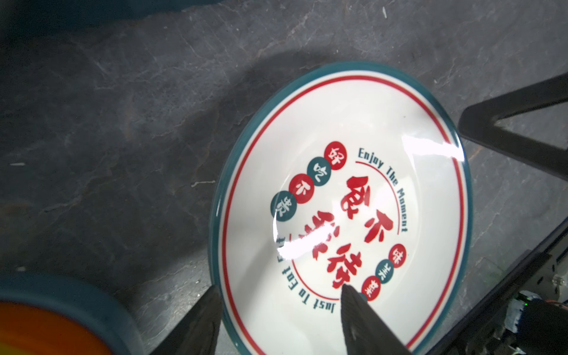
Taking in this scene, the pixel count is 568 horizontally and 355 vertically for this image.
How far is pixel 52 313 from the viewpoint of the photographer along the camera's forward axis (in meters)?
0.077

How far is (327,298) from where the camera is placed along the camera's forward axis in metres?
0.141

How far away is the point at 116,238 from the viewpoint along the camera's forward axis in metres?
0.120

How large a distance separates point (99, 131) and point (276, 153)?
0.338 feet

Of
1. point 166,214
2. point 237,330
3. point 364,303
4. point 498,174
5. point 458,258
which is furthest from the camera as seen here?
point 498,174

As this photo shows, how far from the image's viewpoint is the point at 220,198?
3.96 inches

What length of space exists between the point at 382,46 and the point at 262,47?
112mm

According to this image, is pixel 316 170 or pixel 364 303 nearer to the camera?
pixel 364 303

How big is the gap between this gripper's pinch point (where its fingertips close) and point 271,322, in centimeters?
3.8

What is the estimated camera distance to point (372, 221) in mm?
150

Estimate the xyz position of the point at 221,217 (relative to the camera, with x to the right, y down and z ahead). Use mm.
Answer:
(-30, 17, 101)

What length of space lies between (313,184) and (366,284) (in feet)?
0.280

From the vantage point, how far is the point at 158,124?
4.89 inches

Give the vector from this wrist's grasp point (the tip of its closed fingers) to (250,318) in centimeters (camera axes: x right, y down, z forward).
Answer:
(-1.6, 2.1, 1.6)

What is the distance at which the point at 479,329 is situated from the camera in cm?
22.5

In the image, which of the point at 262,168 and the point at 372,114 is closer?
the point at 262,168

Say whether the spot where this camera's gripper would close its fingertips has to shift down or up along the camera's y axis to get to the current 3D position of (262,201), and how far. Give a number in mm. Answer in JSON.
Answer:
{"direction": "up", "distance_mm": 39}

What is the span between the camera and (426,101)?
140 mm

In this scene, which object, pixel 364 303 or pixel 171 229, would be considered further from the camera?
pixel 171 229

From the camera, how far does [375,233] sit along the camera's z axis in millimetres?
152

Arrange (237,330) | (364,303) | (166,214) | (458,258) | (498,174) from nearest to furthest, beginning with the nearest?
1. (364,303)
2. (237,330)
3. (166,214)
4. (458,258)
5. (498,174)

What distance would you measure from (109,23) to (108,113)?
48mm

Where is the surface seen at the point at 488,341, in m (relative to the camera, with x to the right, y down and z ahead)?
(0.237, 0.171, 0.226)

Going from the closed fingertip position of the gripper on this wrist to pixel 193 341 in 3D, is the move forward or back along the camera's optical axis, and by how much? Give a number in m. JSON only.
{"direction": "back", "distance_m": 0.029}

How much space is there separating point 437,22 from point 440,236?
0.194 metres

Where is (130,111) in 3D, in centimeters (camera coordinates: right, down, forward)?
(-9.1, -3.9, 11.9)

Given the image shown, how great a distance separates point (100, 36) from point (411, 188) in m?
0.228
